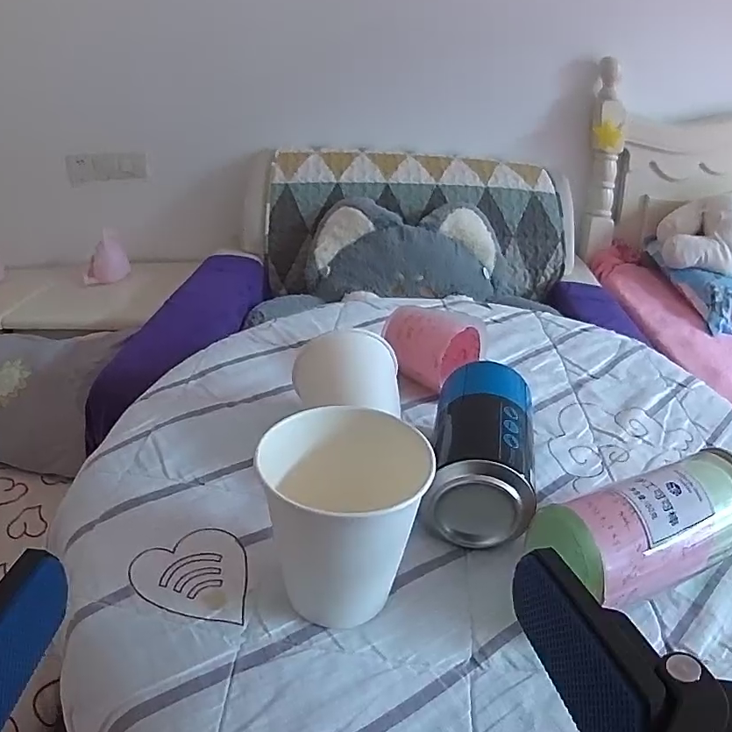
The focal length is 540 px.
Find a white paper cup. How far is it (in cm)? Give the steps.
Pixel: (344, 475)
Edge pixels: (292, 603), (365, 408)
Apparent span = sqrt((365 - 292)^2 + (603 - 408)^2) = 208 px
Actual span ≈ 9.6 cm
Distance from the camera = focal length * actual span / apparent span = 540 * 9.6 / 208 = 24.9 cm
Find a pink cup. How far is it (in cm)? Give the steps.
Pixel: (431, 340)
Edge pixels: (419, 382), (443, 309)
Apparent span = sqrt((443 - 419)^2 + (382 - 309)^2) = 77 px
Actual span ≈ 6.0 cm
Distance from the camera = focal length * actual span / apparent span = 540 * 6.0 / 77 = 42.1 cm
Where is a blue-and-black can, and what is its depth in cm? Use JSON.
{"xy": [480, 502], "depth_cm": 25.8}
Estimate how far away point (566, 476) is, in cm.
32.0
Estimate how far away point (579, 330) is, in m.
0.497
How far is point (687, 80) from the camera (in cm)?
89.0
